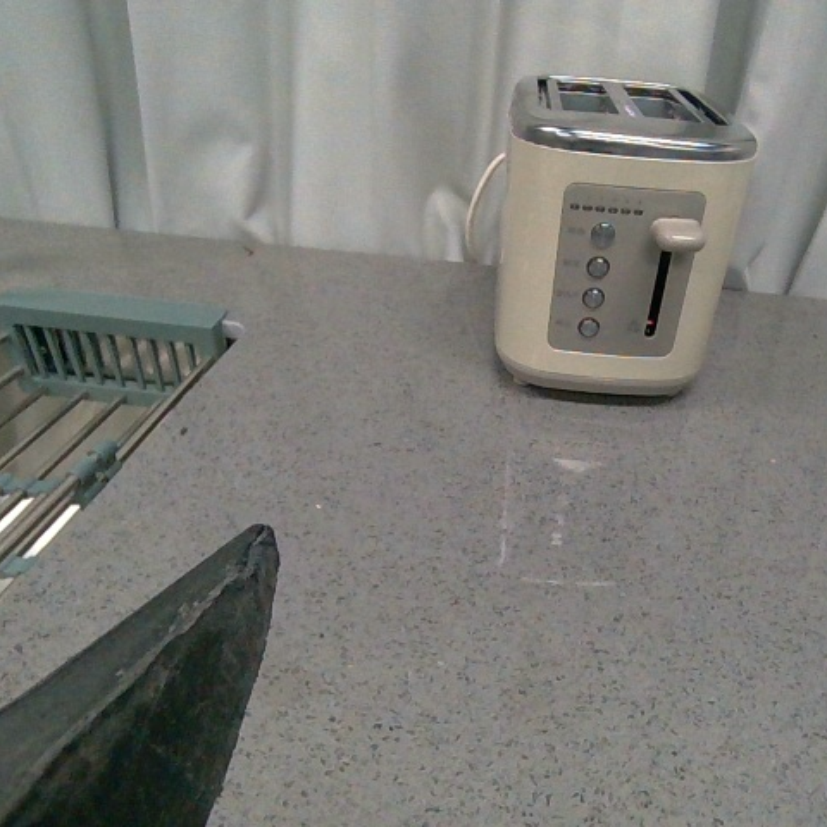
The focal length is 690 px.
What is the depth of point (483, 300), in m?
0.642
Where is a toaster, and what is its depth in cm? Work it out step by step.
Pixel: (628, 173)
Edges: (501, 228), (731, 245)
Apparent size = √((731 − 501)² + (245 − 228)²) = 231 px
True size ≈ 14.5 cm
Distance from the camera = focal length × true size / apparent size = 690 × 14.5 / 231 = 43.3 cm
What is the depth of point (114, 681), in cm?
6.7
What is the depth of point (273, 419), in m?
0.459
